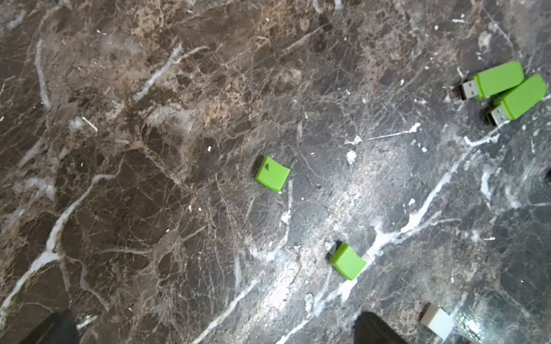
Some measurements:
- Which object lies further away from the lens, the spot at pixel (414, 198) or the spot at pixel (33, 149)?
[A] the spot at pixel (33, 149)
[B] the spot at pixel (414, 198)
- B
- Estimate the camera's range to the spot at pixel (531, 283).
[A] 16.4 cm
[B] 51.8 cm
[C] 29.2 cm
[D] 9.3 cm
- C
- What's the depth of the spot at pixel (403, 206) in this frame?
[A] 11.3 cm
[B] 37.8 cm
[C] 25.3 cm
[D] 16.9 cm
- C
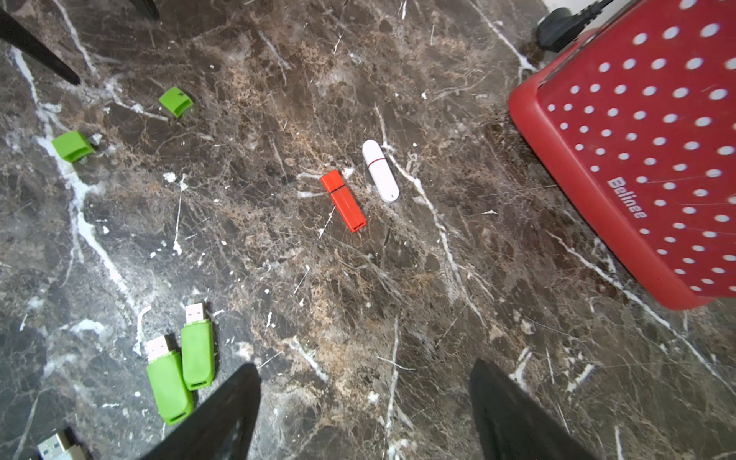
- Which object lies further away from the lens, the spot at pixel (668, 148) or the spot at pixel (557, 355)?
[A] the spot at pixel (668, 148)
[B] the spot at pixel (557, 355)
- B
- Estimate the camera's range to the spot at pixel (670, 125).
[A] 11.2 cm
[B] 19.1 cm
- B
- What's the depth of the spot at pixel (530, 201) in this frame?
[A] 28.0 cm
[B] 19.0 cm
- A
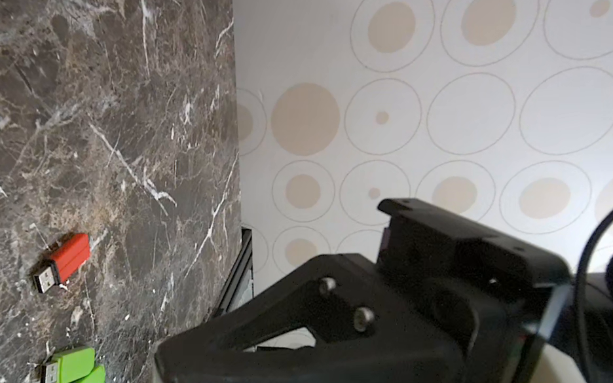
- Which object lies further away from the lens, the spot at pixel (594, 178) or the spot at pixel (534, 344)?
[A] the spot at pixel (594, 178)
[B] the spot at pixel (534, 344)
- A
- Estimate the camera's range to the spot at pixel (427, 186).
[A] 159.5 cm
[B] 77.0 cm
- B
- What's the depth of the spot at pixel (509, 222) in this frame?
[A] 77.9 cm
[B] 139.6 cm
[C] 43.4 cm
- A
